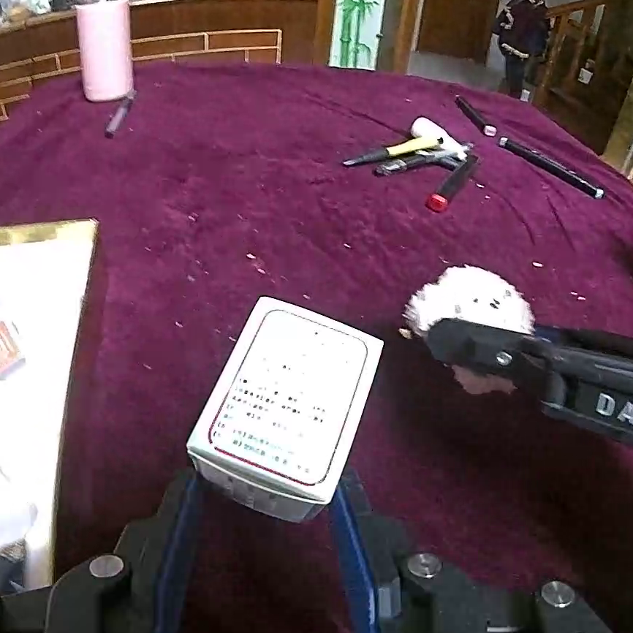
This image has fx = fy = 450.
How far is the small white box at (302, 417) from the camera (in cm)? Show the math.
True size ≈ 3.4 cm
Opposite edges: (217, 382), (353, 439)
Size in pixels = √((353 − 217)² + (439 − 382)²) = 147 px
Distance from the camera = focal length × true size / size in pixels = 450 × 3.4 / 147 = 10.4 cm
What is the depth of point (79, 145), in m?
0.401
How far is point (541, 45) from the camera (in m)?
2.044
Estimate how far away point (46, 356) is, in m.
0.182
